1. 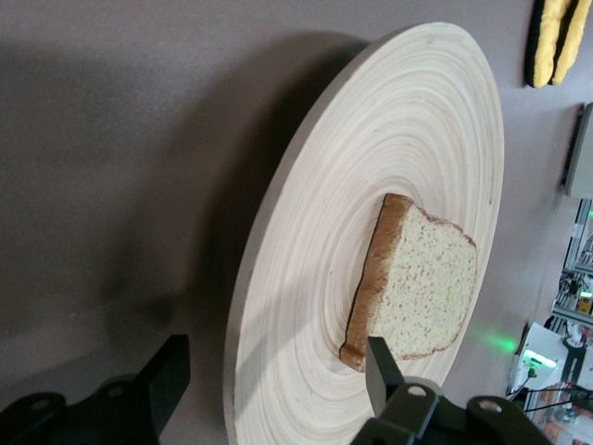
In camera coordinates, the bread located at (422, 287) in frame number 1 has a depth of 26.7 cm.
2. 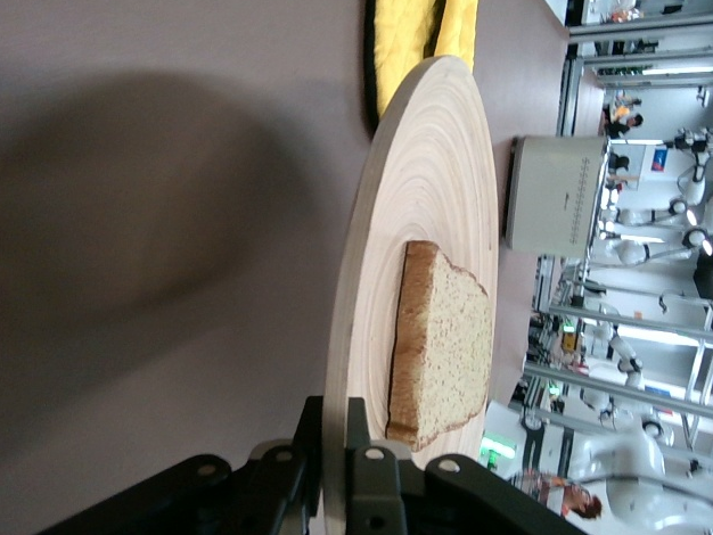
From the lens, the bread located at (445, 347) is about 25.5 cm away.
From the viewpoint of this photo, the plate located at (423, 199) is 24.0 cm away.
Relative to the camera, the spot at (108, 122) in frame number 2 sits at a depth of 19.1 cm.
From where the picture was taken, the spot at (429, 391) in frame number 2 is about 24.1 cm away.
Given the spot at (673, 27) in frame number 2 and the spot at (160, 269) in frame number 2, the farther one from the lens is the spot at (673, 27) in frame number 2.
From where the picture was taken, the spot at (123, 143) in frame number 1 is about 12.5 cm away.
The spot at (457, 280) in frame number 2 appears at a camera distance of 26.1 cm.
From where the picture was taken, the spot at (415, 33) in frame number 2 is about 40.4 cm away.
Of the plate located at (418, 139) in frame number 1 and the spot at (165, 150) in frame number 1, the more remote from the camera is the plate located at (418, 139) in frame number 1.
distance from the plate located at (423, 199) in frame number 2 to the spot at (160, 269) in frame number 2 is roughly 14.2 cm
